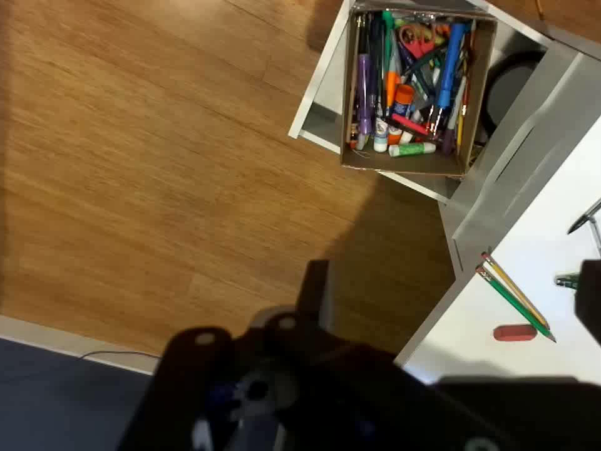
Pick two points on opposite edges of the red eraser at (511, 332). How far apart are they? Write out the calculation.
Real span ≈ 5.9 cm
Opposite edges: (493, 333), (536, 331)
Span in pixels = √((536 - 493)² + (333 - 331)²) = 43 px
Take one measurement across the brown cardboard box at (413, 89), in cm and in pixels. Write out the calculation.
Real span ≈ 20.5 cm
Opposite edges: (344, 84), (482, 94)
Span in pixels = √((482 - 344)² + (94 - 84)²) = 138 px
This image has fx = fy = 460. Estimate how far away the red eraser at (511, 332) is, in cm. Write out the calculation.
Depth = focal length × real span / span in pixels = 460 × 5.9 / 43 = 63.1 cm
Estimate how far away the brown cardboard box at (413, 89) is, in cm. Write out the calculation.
Depth = focal length × real span / span in pixels = 460 × 20.5 / 138 = 68.3 cm
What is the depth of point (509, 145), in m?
0.695
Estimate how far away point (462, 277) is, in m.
0.630
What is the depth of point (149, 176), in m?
1.349
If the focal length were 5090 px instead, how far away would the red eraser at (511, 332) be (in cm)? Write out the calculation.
Depth = focal length × real span / span in pixels = 5090 × 5.9 / 43 = 698.4 cm
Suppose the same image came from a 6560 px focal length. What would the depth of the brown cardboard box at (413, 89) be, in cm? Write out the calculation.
Depth = focal length × real span / span in pixels = 6560 × 20.5 / 138 = 974.5 cm
